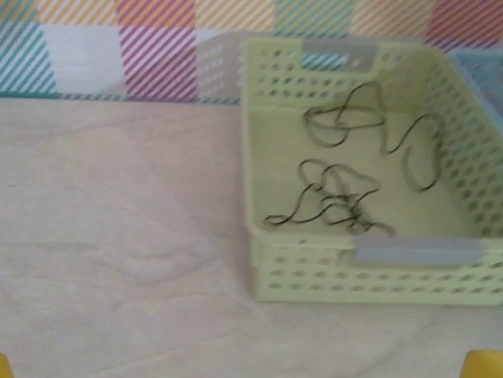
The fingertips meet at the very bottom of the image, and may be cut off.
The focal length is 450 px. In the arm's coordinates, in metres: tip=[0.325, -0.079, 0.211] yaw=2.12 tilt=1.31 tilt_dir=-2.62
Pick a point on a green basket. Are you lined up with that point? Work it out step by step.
Green basket: at (386, 275)
Going straight down, the gripper lands: below the picture
Error right in the picture: about 0.113 m
Error up in the picture: about 0.147 m
Picture right, in the arm's axes = (cos(yaw), sin(yaw)) = (cos(2.12), sin(2.12)) = (-0.522, 0.853)
Picture up, in the arm's axes = (-sin(yaw), cos(yaw)) = (-0.853, -0.522)
Move = error right * picture right + error up * picture up = 0.113 * (-0.522, 0.853) + 0.147 * (-0.853, -0.522) = (-0.184, 0.020) m
Goal = tip + move = (0.325, -0.079) + (-0.184, 0.020) = (0.141, -0.059) m
Distance to move = sqrt((-0.184)^2 + 0.020^2) = 0.185 m
Lined up (within 0.02 m)? 0.185 >= 0.02, so no
